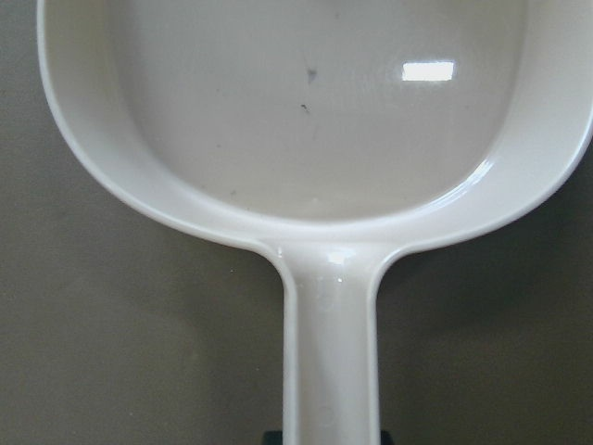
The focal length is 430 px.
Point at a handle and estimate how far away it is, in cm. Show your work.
Pixel: (330, 283)
Opposite edges: (284, 345), (375, 345)
Span in pixels = 375 - 284 = 91 px
Physical span: about 2.8 cm
Distance from the camera = focal length * physical span / span in pixels = 430 * 2.8 / 91 = 13.2 cm
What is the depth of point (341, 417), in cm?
12.7
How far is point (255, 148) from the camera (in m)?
0.204
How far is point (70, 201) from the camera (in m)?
0.206
